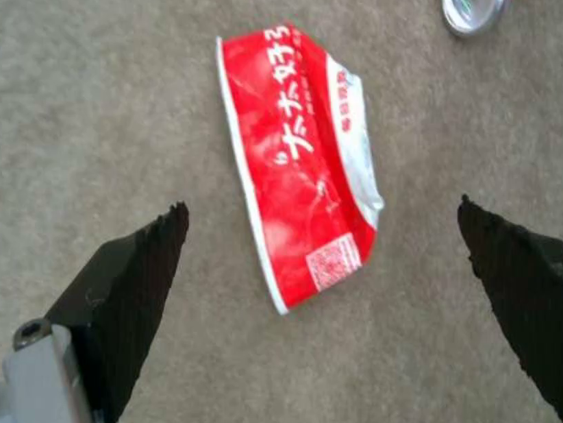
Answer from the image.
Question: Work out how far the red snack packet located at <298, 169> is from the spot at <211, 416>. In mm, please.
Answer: Approximately 148 mm.

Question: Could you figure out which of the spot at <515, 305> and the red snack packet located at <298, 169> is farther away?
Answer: the red snack packet located at <298, 169>

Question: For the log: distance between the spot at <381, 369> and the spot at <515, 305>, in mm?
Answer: Estimated: 191 mm.

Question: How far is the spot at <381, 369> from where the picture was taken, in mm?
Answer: The depth is 267 mm.

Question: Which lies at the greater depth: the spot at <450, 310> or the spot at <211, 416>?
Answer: The spot at <450, 310> is deeper.

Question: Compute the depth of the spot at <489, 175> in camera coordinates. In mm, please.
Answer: I'd say 300 mm.

